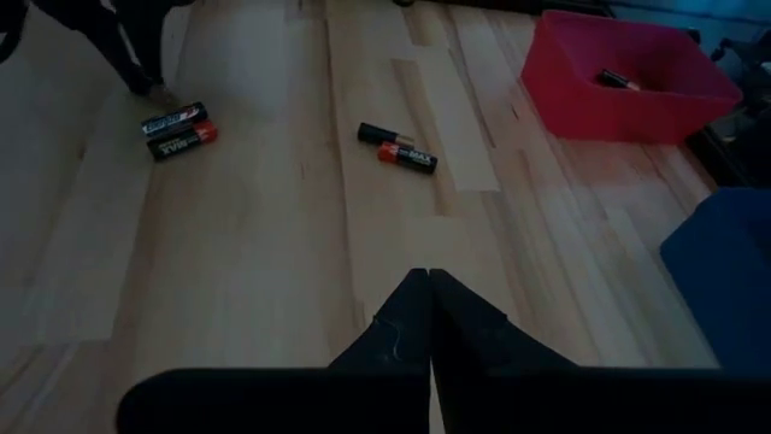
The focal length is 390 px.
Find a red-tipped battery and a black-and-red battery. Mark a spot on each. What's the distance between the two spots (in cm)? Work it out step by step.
Red-tipped battery: pixel (416, 160), depth ≈ 31.9 cm
Black-and-red battery: pixel (183, 130), depth ≈ 28.8 cm
Difference across the image ≈ 17.6 cm
Depth difference = 31.9 − 28.8 = 3.1 cm
Distance = √(difference across the image² + depth difference²) = √(17.6² + 3.1²) = 17.9 cm
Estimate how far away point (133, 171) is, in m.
0.28
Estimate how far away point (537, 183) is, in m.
0.35
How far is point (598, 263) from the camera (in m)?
0.31
